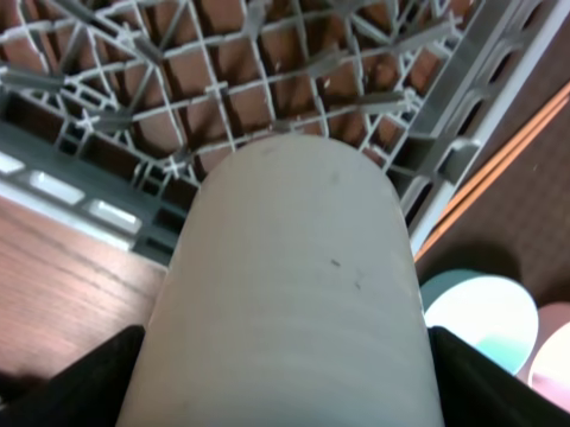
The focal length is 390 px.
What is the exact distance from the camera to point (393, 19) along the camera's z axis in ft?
0.988

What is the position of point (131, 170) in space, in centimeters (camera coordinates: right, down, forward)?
(-12.3, -3.5, 30.6)

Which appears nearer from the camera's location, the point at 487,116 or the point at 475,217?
the point at 487,116

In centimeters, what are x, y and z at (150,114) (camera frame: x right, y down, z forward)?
(-10.0, -7.4, 28.5)

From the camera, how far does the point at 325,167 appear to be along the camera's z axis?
100mm

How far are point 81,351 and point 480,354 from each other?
1.186 feet

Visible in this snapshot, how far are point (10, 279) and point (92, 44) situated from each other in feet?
0.675

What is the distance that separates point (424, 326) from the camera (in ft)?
0.289

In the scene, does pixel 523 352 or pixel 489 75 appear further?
pixel 523 352

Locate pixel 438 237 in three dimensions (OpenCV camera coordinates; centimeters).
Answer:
(14.6, 2.3, 36.7)

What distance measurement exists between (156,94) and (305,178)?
0.236 m

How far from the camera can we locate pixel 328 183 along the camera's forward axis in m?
0.096

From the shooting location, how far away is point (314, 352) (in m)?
0.064

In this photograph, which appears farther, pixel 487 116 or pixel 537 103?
pixel 537 103

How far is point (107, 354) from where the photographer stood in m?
0.075

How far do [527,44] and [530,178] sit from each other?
16.8cm

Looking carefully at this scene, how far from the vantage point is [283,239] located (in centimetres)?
8.1

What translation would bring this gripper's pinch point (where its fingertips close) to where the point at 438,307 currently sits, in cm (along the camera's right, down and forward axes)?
(15.5, 6.0, 28.8)

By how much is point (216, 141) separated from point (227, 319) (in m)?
0.261

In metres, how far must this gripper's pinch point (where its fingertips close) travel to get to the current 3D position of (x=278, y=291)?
0.030

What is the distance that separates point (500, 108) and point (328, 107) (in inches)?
5.01

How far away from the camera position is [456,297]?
38.2 cm

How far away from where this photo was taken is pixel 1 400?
0.325 m

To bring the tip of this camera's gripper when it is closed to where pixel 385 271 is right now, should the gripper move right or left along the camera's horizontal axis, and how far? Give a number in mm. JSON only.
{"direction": "right", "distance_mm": 24}

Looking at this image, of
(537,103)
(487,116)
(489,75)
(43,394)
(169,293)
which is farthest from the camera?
(537,103)

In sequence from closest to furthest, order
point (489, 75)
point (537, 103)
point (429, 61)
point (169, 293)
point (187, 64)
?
point (169, 293)
point (489, 75)
point (187, 64)
point (429, 61)
point (537, 103)

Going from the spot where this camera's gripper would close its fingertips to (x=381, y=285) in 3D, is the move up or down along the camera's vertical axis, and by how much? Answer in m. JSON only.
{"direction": "up", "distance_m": 0.019}
